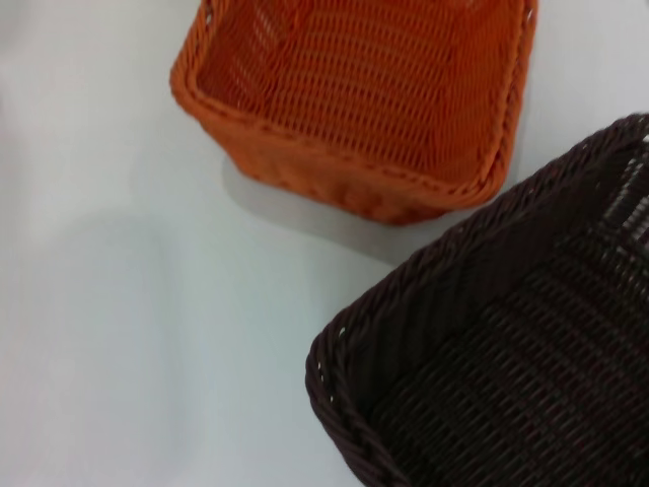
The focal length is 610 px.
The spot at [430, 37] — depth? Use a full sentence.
From the viewpoint of this photo, the spot at [430, 37] is 0.505 m away.
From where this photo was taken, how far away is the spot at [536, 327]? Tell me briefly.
The depth at the spot at [536, 327] is 0.385 m.
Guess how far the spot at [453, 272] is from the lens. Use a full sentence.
Measured from the camera, the spot at [453, 272] is 0.314 m away.
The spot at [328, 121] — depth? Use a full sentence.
In this image, the depth of the spot at [328, 121] is roughly 0.450 m.
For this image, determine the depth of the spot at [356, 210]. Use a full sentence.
The spot at [356, 210] lies at roughly 0.408 m from the camera.
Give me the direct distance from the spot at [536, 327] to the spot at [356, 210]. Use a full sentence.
The direct distance between the spot at [536, 327] and the spot at [356, 210] works out to 0.136 m.
